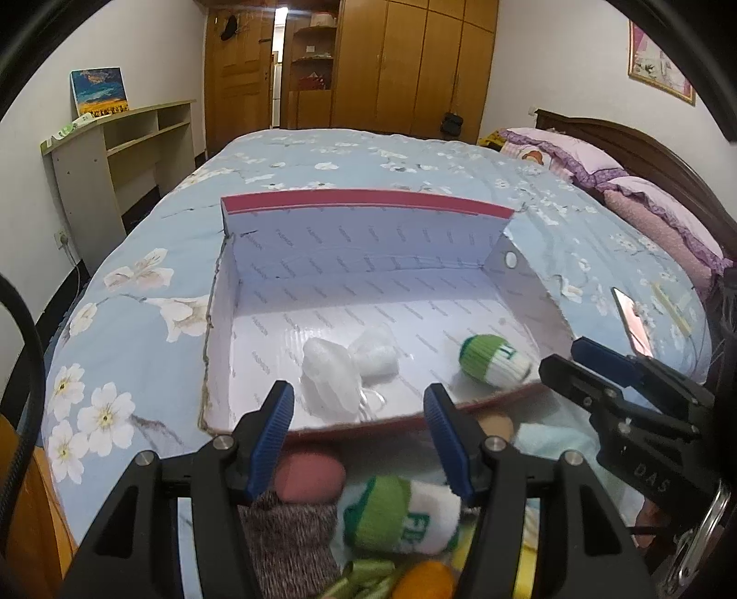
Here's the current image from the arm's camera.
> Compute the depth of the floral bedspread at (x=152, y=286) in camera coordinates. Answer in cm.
23.2 cm
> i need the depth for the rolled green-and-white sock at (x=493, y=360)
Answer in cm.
17.6 cm
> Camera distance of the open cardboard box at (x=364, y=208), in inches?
9.0 in
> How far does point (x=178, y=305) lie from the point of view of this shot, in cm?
22.5 cm
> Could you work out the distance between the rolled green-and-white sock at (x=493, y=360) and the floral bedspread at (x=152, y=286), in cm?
31.2 cm
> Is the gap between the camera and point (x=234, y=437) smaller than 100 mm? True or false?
true
